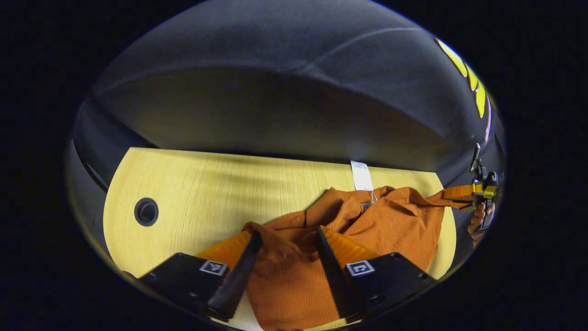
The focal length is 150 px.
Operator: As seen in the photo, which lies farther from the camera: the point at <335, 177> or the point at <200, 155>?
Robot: Looking at the point at <335, 177> and the point at <200, 155>, the one further back is the point at <335, 177>.
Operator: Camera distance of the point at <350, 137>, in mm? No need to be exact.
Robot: From where the picture was taken, the point at <350, 137> is about 192mm away.
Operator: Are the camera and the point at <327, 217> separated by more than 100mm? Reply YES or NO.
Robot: YES
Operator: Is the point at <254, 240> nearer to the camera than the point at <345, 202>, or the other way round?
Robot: Comparing the point at <345, 202> with the point at <254, 240>, the nearer to the camera is the point at <254, 240>.
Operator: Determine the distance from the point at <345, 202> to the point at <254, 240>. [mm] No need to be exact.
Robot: A string stretched from the point at <345, 202> to the point at <254, 240> would measure 151mm.
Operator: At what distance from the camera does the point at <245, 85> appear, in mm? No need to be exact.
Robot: In camera coordinates, the point at <245, 85> has a depth of 104mm.
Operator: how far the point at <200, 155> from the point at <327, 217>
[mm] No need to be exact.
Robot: The actual distance between the point at <200, 155> and the point at <327, 217> is close to 243mm.
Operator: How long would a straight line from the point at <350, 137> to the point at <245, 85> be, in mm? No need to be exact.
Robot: A string stretched from the point at <350, 137> to the point at <245, 85> would measure 154mm.
